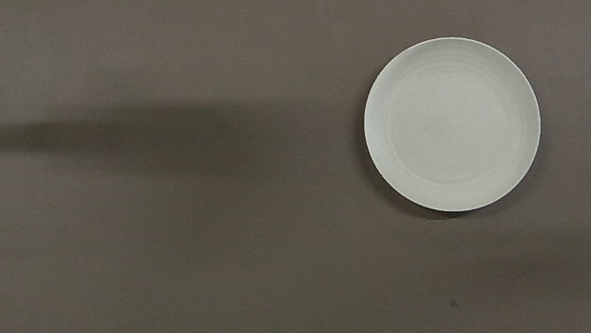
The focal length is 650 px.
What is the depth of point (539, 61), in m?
0.874
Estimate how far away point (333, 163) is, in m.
0.852
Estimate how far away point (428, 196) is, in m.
0.833
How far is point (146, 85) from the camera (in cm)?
87.2
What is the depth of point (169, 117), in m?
0.867
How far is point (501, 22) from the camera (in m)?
0.879
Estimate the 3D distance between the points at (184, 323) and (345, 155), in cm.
29.8
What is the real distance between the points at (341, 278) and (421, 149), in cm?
19.6
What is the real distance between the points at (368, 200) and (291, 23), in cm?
25.9
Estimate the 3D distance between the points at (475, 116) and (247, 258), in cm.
35.0
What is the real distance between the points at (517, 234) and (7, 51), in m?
0.720
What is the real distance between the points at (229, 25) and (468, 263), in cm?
44.7
